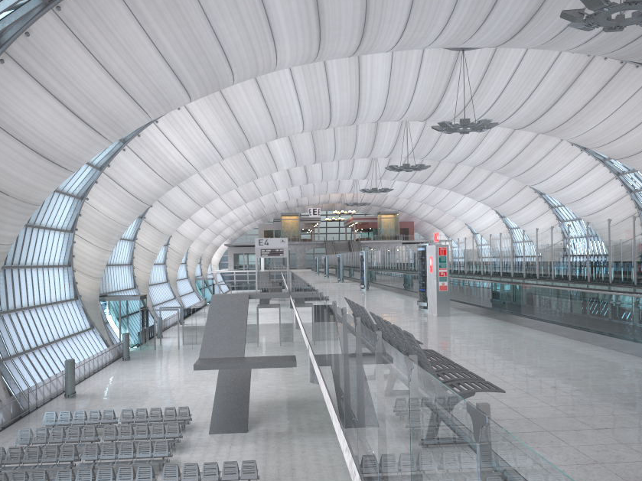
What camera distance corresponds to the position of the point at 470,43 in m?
33.7

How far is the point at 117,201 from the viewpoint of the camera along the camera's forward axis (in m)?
45.1

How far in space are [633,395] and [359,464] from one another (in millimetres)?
3760

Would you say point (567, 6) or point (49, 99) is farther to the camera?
point (567, 6)

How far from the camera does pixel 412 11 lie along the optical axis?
28558 millimetres

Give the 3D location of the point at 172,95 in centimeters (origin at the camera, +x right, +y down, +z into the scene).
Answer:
(-638, -625, 2952)

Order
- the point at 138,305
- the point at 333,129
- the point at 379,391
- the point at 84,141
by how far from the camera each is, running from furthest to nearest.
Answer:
the point at 333,129 > the point at 138,305 > the point at 84,141 > the point at 379,391

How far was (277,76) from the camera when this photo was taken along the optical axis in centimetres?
4195

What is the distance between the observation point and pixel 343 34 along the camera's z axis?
96.8 ft

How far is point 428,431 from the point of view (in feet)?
8.01

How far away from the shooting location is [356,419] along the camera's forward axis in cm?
475

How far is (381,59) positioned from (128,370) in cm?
2460

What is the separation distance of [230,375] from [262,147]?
35.0 metres

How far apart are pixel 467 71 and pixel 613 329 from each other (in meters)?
35.6

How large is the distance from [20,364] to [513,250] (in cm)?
2492

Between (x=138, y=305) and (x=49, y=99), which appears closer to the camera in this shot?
(x=49, y=99)

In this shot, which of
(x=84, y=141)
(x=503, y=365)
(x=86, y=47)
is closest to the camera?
(x=503, y=365)

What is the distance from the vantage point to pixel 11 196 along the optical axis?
92.1ft

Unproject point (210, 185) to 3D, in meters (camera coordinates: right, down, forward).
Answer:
(-10.27, -5.13, 63.79)

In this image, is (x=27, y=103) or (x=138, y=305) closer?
(x=27, y=103)

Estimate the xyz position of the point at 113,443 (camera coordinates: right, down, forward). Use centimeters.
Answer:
(-652, 641, 2145)

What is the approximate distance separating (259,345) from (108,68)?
30.5 meters

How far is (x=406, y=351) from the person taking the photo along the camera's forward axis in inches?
240
